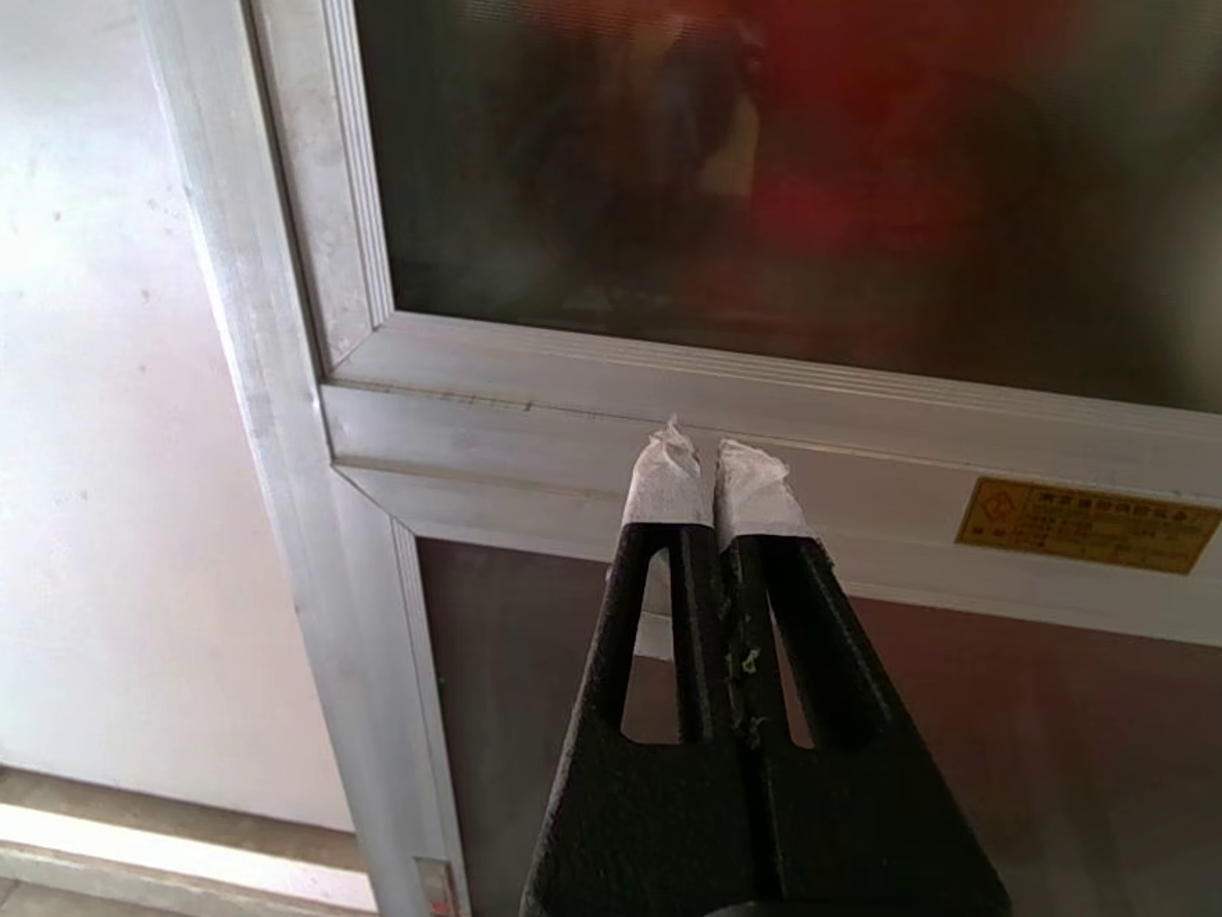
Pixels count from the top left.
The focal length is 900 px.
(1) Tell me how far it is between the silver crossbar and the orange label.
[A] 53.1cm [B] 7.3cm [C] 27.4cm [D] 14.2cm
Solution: [B] 7.3cm
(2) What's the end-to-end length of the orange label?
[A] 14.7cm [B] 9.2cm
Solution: [B] 9.2cm
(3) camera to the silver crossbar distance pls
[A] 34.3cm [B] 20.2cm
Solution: [A] 34.3cm
